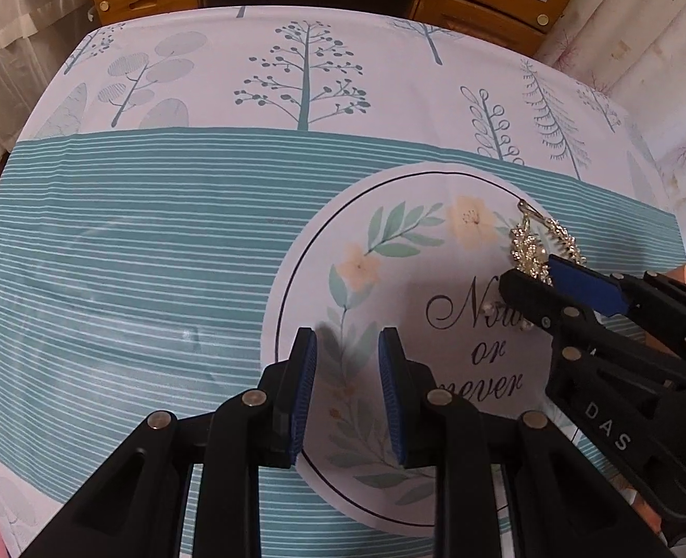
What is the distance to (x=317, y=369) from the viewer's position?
134 mm

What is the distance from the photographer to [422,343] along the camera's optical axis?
0.470ft

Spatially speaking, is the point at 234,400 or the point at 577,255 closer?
the point at 234,400

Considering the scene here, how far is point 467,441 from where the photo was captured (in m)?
0.06

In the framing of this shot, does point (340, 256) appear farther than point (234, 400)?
Yes

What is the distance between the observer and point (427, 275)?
0.15 m

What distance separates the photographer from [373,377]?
5.39 inches

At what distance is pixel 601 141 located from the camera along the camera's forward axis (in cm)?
21.4

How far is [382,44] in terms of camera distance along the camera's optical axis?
0.20 metres

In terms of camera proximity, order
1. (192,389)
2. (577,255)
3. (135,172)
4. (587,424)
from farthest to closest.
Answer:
(577,255), (135,172), (192,389), (587,424)

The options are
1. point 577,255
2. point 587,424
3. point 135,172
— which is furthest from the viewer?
point 577,255

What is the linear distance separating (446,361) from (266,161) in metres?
0.14

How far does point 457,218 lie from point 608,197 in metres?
0.17

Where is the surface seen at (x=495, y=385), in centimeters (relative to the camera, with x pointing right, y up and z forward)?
(7.6, -5.5, 14.2)

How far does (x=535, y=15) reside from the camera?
44.8 cm

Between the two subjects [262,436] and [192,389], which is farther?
[192,389]

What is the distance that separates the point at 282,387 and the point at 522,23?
862 millimetres

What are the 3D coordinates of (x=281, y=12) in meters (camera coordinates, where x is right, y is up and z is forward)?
(-0.054, 0.220, 0.194)

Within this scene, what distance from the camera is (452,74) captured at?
0.647 feet

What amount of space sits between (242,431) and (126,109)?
0.21 metres

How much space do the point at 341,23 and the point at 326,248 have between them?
0.644ft

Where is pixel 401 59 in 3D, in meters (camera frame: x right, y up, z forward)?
(0.043, 0.161, 0.193)

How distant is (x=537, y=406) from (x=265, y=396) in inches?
5.79
